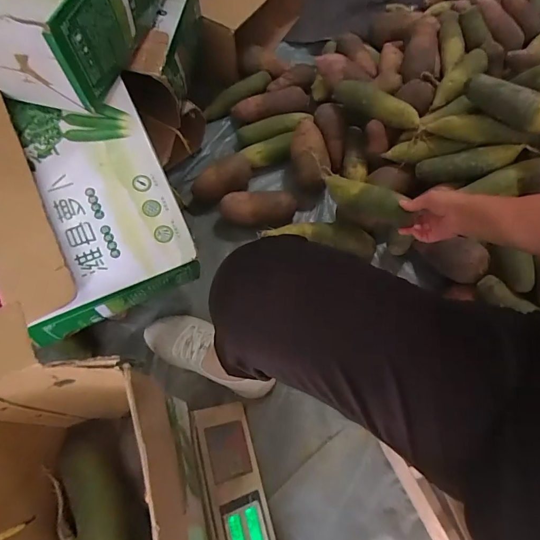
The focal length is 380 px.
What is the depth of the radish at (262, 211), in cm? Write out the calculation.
Opposite edges: (218, 209), (297, 208)
True size ≈ 16.0 cm
Size in pixels = √((297 − 218)² + (209 − 208)²) = 79 px
Distance = focal length × true size / size in pixels = 380 × 16.0 / 79 = 77.0 cm
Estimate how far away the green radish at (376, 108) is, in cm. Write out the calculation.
Opposite edges: (336, 84), (420, 123)
True size ≈ 19.5 cm
Size in pixels = √((420 − 336)² + (123 − 84)²) = 93 px
Distance = focal length × true size / size in pixels = 380 × 19.5 / 93 = 79.7 cm
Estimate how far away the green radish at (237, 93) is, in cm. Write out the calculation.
Opposite edges: (204, 117), (269, 74)
True size ≈ 18.8 cm
Size in pixels = √((269 − 204)² + (117 − 74)²) = 78 px
Distance = focal length × true size / size in pixels = 380 × 18.8 / 78 = 91.6 cm
